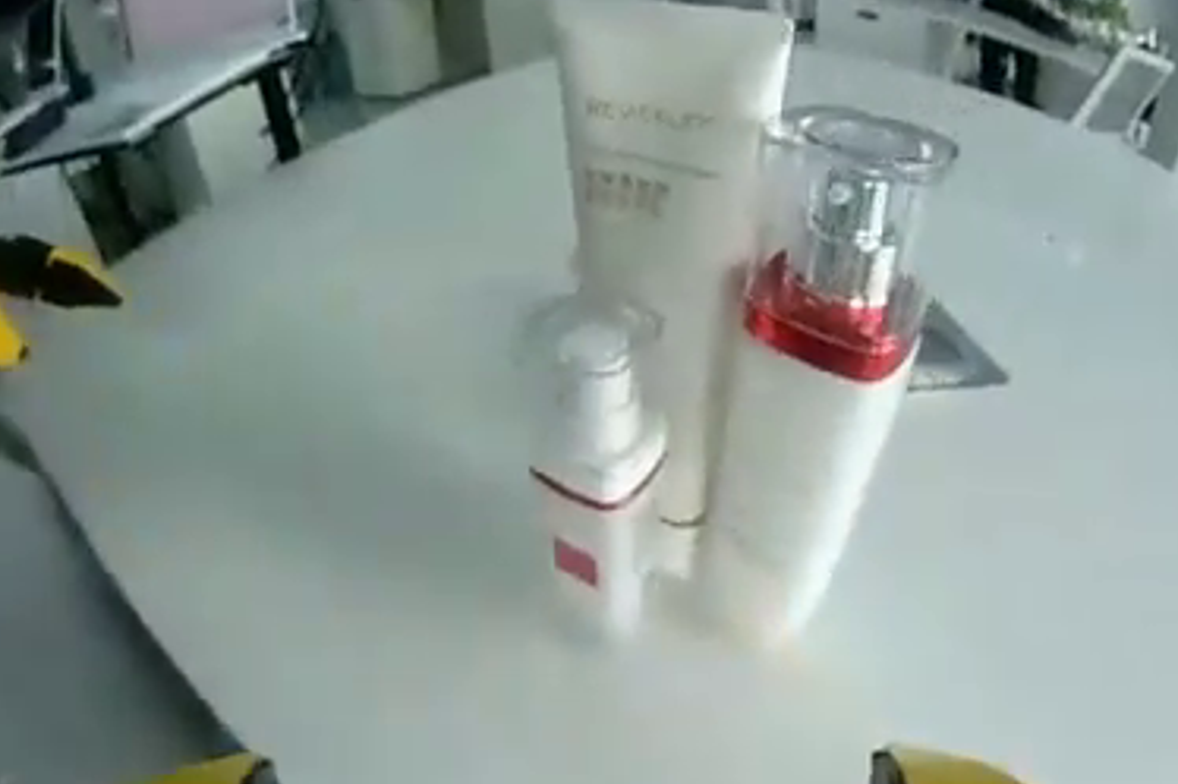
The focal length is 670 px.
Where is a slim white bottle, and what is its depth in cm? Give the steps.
Location: (596, 458)
Edge pixels: (532, 464), (654, 481)
Apparent size = sqrt((654 - 532)^2 + (481 - 464)^2) = 123 px
Physical size ≈ 3.1 cm
Depth = focal length * physical size / apparent size = 670 * 3.1 / 123 = 16.9 cm
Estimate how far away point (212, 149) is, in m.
1.66
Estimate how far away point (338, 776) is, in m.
0.20
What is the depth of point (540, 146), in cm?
57.4
